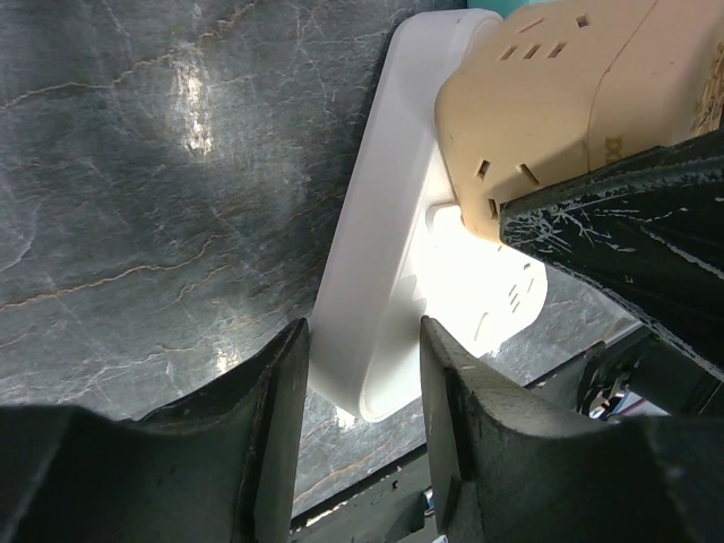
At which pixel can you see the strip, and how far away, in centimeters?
(379, 260), 13.6 centimeters

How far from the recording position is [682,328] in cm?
9.9

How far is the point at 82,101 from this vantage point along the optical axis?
0.106 metres

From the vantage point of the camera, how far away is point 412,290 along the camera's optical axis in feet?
0.463

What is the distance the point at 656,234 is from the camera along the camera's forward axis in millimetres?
91

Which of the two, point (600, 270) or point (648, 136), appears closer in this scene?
point (648, 136)

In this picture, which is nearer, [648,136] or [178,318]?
[648,136]

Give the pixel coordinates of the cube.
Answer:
(554, 91)

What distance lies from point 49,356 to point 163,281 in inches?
1.47

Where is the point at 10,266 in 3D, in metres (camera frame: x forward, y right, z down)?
(0.112, -0.091, -0.002)

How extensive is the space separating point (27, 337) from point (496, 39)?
0.502 feet

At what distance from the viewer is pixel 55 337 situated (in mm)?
125

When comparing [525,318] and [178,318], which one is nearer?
[178,318]

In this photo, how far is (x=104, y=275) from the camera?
12.6 cm

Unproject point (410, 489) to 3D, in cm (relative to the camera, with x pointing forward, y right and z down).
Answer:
(29.4, 2.8, 14.4)

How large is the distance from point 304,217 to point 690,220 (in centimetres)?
11.3

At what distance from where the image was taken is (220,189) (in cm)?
13.5

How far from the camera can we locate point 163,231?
0.429ft
